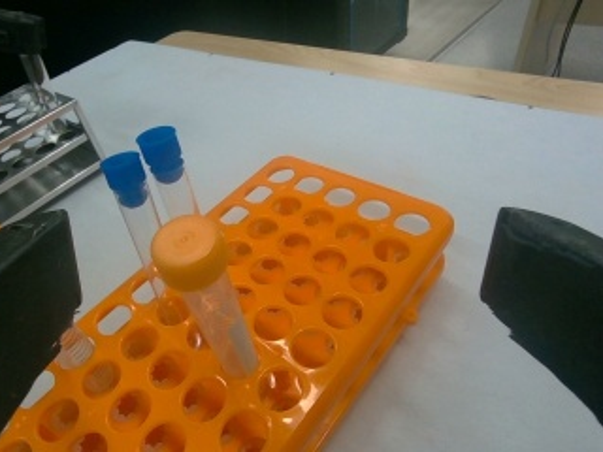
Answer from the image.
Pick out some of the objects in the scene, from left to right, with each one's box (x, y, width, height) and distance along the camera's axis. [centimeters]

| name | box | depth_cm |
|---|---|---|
| blue capped test tube | [100, 151, 66, 147] | 16.1 |
| blue capped test tube | [136, 126, 64, 94] | 15.8 |
| orange capped tube | [151, 215, 107, 162] | 11.1 |

